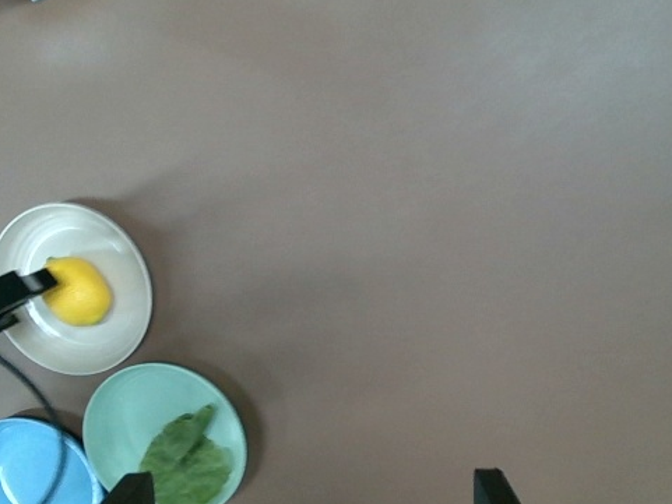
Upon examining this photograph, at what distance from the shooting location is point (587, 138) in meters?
0.52

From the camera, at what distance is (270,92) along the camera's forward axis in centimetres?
56.7

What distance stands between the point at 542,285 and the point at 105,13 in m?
0.54

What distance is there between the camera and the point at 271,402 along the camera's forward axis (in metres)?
0.62

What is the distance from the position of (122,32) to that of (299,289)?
0.33m

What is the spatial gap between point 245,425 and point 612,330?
420 mm

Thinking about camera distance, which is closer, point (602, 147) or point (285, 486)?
point (602, 147)

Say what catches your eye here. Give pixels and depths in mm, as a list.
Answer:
- lettuce (186, 465): 607 mm
- lemon (78, 291): 602 mm

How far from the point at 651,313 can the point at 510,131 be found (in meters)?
0.23

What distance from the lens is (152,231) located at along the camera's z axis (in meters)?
0.61

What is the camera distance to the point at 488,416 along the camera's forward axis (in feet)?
1.91

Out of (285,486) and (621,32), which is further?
(285,486)

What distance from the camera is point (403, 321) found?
581 millimetres

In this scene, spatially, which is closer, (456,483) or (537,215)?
(537,215)

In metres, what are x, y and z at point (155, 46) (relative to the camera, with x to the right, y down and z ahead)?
(-0.188, -0.214, 0.579)

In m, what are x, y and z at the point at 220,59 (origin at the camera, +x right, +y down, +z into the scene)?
(-0.119, -0.198, 0.570)

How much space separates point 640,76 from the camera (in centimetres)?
50.6

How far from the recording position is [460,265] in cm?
56.2
